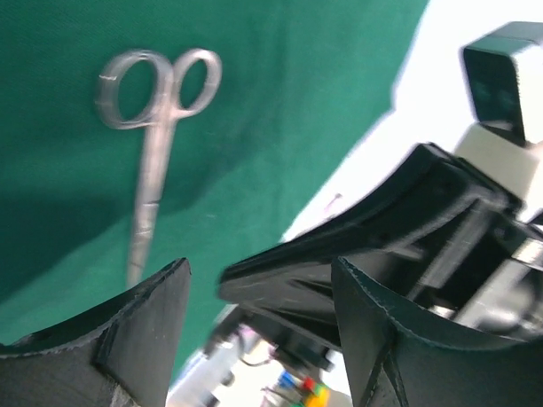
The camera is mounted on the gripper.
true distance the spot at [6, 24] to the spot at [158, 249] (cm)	13
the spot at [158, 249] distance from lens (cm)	19
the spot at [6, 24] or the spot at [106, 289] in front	spot at [6, 24]
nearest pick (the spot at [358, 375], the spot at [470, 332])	spot at [470, 332]
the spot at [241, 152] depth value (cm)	21
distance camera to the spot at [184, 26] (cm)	12
